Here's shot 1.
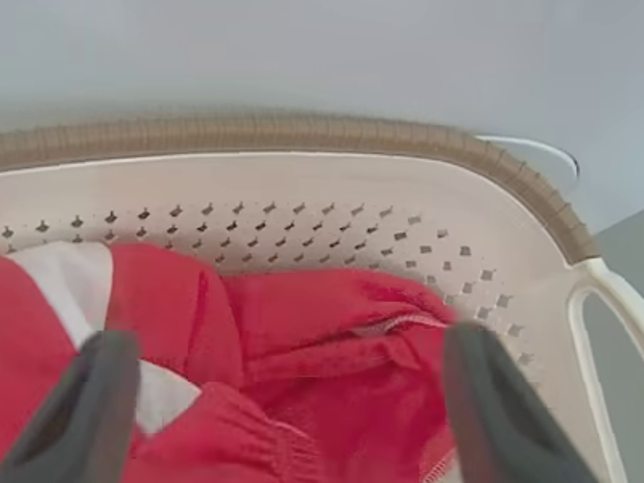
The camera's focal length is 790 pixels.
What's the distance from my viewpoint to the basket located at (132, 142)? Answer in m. 0.26 m
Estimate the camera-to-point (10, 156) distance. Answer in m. 0.25 m
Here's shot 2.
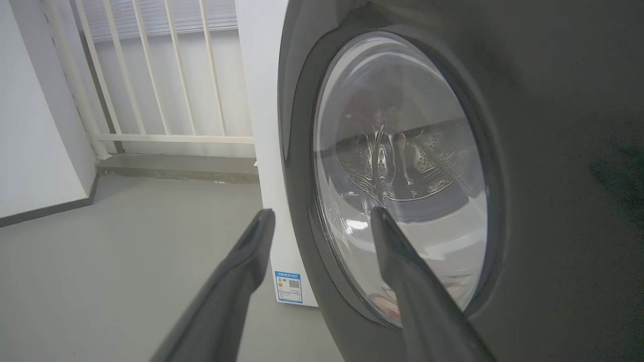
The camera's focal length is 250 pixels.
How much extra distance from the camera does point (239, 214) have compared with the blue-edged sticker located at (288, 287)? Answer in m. 0.40 m
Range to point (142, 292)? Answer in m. 0.68 m
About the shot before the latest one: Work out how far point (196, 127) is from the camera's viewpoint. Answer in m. 0.27 m
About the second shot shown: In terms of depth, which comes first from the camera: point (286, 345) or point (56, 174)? point (286, 345)
